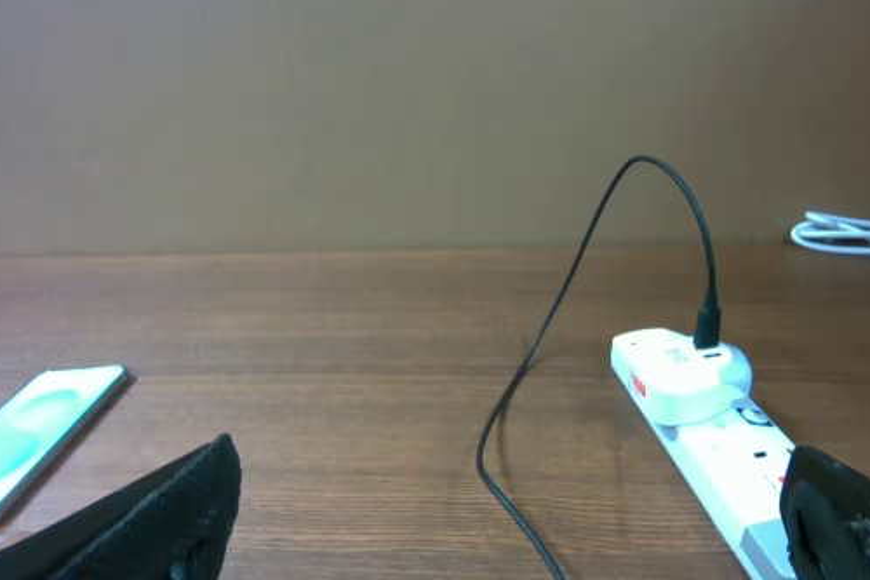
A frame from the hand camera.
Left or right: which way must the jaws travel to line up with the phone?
left
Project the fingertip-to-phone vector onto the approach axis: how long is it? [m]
0.205
